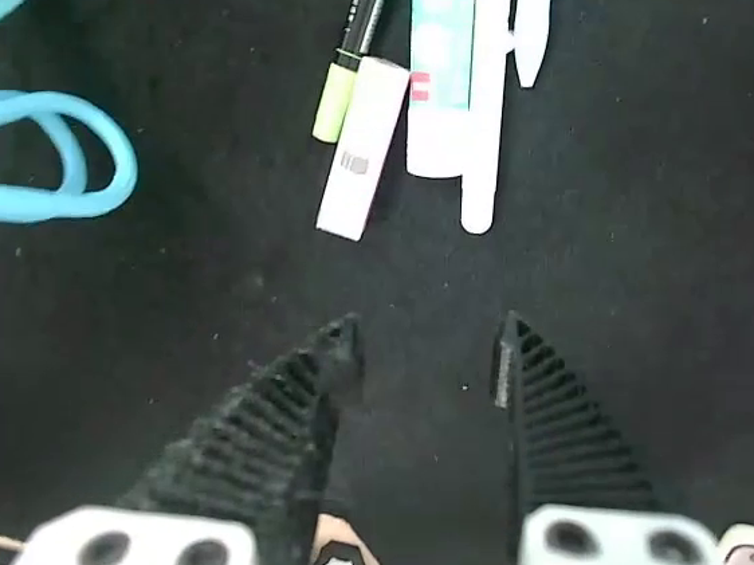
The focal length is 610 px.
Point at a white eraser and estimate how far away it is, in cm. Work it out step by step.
Location: (360, 153)
Edge pixels: (338, 235), (388, 60)
Size in pixels = √((388 − 338)² + (235 − 60)²) = 182 px
Physical size ≈ 6.3 cm
Distance = focal length × physical size / size in pixels = 610 × 6.3 / 182 = 21.1 cm
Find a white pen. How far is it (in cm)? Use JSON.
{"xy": [503, 73], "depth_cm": 21.1}
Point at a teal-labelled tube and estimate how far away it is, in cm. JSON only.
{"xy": [443, 47], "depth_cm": 20.2}
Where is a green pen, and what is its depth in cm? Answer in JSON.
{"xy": [354, 53], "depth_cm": 20.7}
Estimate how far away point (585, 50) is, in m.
0.21
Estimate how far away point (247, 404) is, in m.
0.10
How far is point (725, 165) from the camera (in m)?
0.22
